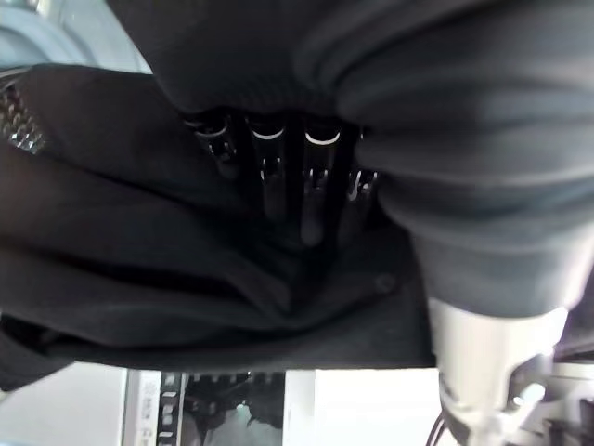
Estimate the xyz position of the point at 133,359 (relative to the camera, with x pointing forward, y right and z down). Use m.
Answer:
(0.114, -0.066, 0.047)

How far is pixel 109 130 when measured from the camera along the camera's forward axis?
12.2cm

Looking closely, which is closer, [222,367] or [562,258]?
[562,258]

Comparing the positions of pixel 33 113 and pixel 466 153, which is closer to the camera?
pixel 466 153

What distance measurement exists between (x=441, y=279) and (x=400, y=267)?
0.03 m

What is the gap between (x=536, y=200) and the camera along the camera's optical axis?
0.210ft

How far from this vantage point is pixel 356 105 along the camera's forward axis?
0.07 metres

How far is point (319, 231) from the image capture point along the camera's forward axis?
115 millimetres

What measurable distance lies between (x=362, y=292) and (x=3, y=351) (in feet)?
0.64

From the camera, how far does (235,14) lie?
61mm

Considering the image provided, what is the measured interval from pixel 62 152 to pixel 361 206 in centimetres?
12.9

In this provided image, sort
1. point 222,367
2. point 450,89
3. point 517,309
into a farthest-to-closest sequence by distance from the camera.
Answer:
point 222,367, point 517,309, point 450,89

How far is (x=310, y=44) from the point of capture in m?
0.06

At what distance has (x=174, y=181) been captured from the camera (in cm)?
12.1

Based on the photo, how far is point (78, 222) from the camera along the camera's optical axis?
0.406 ft

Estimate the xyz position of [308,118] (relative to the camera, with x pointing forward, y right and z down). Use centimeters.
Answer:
(8.4, 0.2, -3.5)

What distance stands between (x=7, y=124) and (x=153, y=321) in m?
0.11

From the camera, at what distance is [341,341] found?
11.7 centimetres

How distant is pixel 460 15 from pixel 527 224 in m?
0.05

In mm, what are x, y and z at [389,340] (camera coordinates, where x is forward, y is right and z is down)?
(119, 35, 41)

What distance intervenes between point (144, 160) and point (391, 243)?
0.11 meters

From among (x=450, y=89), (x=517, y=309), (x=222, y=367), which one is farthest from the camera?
(x=222, y=367)

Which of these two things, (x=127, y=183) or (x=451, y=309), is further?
(x=127, y=183)
